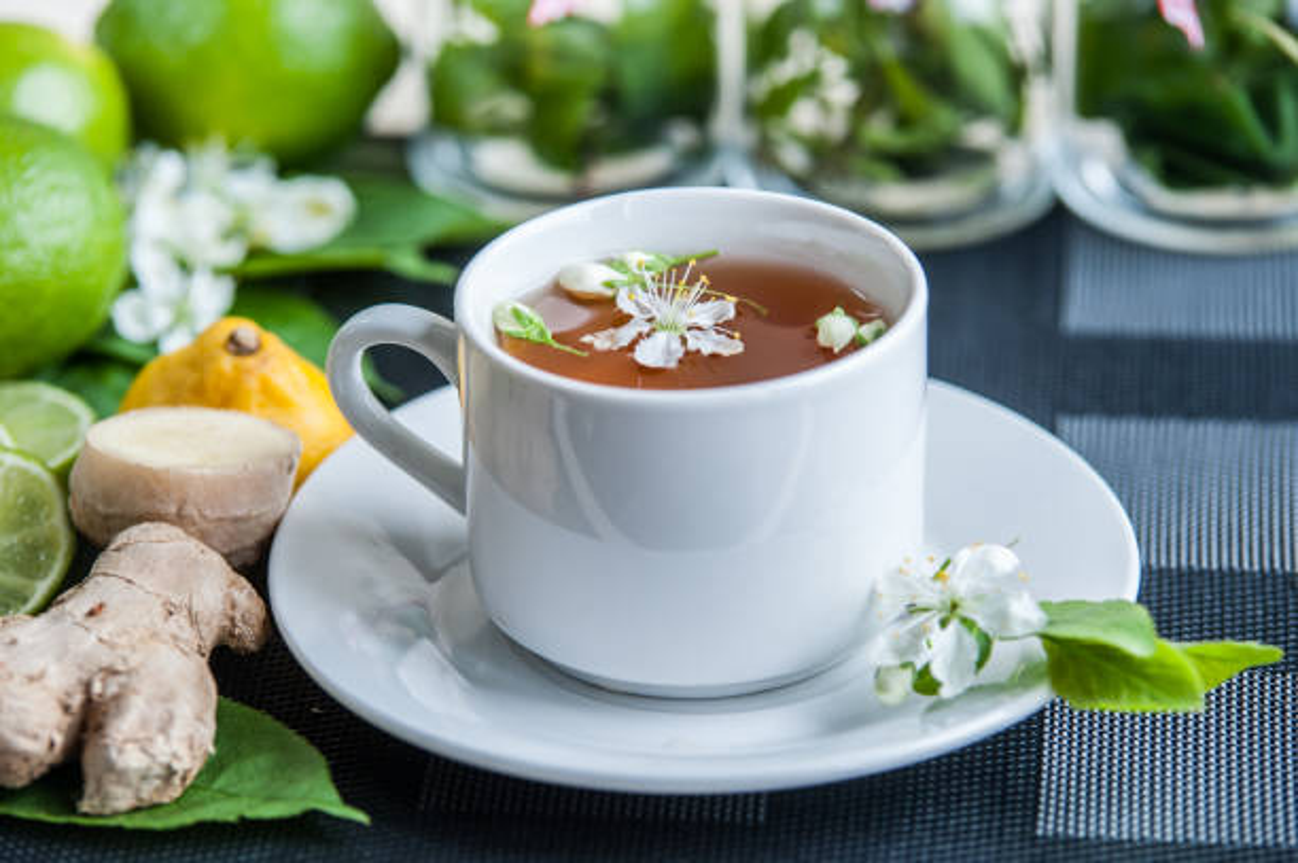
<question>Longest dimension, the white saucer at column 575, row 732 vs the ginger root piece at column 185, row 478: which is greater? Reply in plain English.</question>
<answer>In the comparison of the white saucer at column 575, row 732 and the ginger root piece at column 185, row 478, the larger is the white saucer.</answer>
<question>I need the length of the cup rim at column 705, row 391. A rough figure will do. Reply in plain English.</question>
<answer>The estimate for the length of the cup rim at column 705, row 391 is 0.08 m.</answer>
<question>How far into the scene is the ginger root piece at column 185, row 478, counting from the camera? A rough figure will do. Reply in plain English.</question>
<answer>The distance from the camera to the ginger root piece at column 185, row 478 is 0.48 m.</answer>
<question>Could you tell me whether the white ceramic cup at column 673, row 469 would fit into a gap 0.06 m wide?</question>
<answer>nope</answer>
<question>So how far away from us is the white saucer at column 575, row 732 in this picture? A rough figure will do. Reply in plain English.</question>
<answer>In camera coordinates, the white saucer at column 575, row 732 has a depth of 0.43 m.</answer>
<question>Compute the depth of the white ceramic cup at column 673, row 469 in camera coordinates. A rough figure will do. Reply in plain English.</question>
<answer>The distance between the lens and the white ceramic cup at column 673, row 469 is 0.42 m.</answer>
